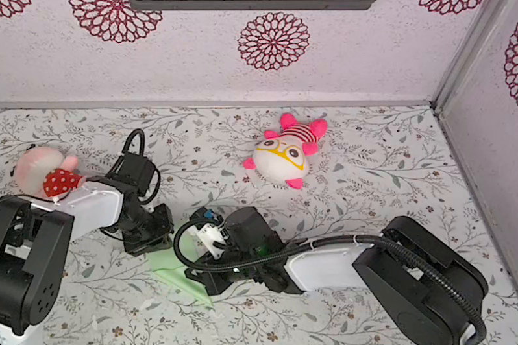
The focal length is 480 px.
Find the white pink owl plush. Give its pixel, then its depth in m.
(282, 157), 1.028 m
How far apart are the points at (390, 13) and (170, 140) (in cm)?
58.2
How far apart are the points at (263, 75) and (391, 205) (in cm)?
44.0
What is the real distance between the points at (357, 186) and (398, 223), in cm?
52.8
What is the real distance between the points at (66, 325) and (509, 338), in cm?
80.3
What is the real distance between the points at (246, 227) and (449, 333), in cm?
33.0
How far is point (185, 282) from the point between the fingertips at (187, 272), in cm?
2.2
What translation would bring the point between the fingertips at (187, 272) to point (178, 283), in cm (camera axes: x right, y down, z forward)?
-1.6, 1.7, -1.8
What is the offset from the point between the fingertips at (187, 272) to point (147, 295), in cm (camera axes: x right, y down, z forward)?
-7.5, 3.8, -1.9
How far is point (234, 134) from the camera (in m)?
1.180
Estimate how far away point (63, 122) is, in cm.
120.6
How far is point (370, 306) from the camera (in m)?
0.905
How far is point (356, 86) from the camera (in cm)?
126.7
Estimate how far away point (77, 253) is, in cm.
97.4
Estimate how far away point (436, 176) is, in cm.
109.9
